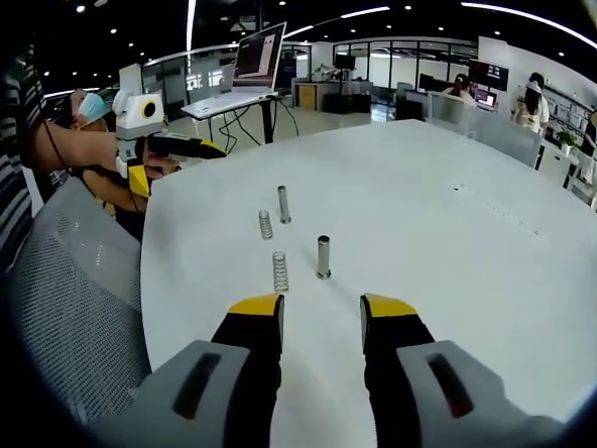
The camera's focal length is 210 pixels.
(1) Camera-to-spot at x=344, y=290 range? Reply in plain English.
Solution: Somewhere near 23.1cm.
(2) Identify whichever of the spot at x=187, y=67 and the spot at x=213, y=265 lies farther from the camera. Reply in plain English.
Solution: The spot at x=187, y=67 is farther.
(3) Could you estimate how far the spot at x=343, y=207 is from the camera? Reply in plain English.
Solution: The spot at x=343, y=207 sits about 37.1cm away.
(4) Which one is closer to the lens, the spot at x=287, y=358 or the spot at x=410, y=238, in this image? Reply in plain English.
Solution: That would be the spot at x=287, y=358.
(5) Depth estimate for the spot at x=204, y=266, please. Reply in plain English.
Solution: 26.7cm.
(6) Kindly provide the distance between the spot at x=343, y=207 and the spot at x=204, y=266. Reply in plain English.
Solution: I get 24.8cm.
